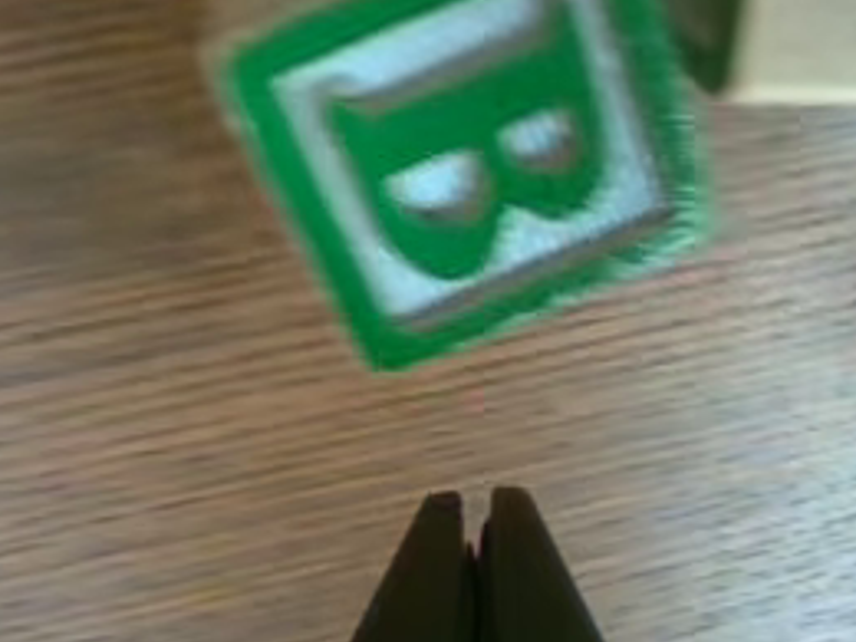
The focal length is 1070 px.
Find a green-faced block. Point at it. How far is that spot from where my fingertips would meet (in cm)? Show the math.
Where the fingertips would meet: at (476, 549), depth ≈ 9.5 cm
Green-faced block: at (436, 51), depth ≈ 7.4 cm
Ahead = object depth − fingertip depth = 7.4 − 9.5 = -2.1 cm
Right of the fingertips ≈ -0.3 cm
Down from the fingertips ≈ -4.2 cm
Straight-line distance = √(ahead² + right² + down²) = √((-2.1)² + (-0.3)² + (-4.2)²) = 4.7 cm
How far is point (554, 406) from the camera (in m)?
0.126
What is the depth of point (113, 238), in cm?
10.7
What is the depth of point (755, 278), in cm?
12.4
